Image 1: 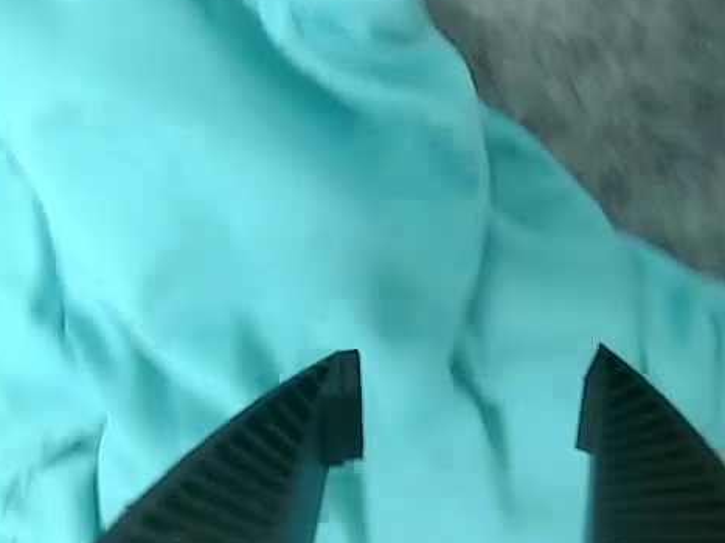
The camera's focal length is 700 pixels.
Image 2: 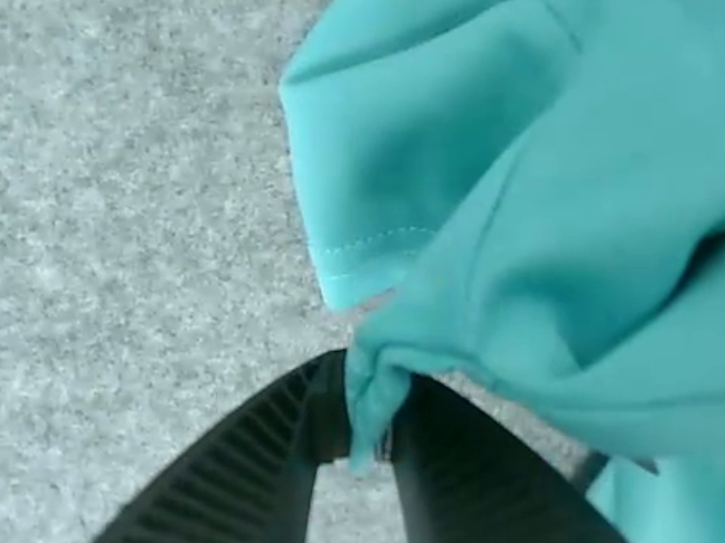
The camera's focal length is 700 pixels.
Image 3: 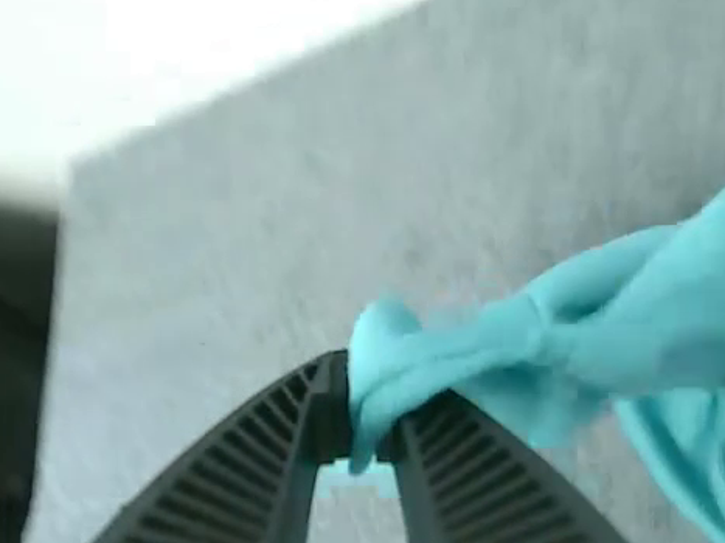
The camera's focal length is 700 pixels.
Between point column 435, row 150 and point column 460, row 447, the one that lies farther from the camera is point column 435, row 150.
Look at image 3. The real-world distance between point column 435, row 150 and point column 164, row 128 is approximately 25.8 centimeters.
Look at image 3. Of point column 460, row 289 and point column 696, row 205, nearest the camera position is point column 696, row 205.
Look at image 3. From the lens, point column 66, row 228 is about 60.4 centimeters away.
